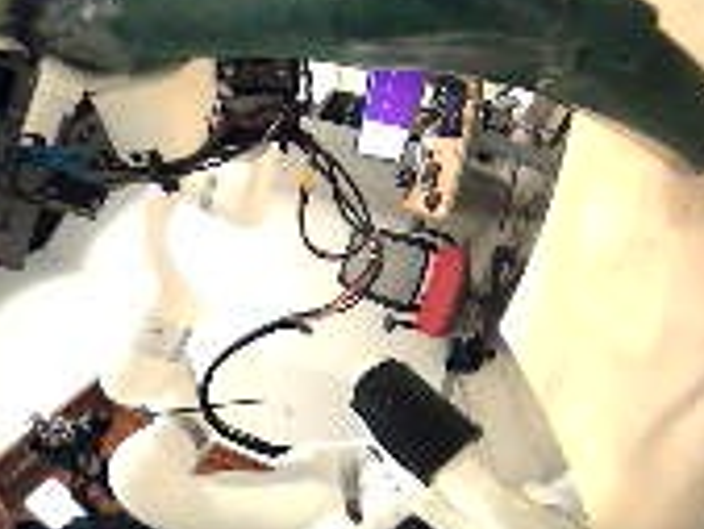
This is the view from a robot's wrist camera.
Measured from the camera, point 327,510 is 0.33m away.
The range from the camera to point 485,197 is 2.24m.
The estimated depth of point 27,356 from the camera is 1.15m.
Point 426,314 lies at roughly 1.85m from the camera.
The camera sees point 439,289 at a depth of 1.77m.
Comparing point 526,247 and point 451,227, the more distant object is point 451,227.
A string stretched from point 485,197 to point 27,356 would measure 3.17m.
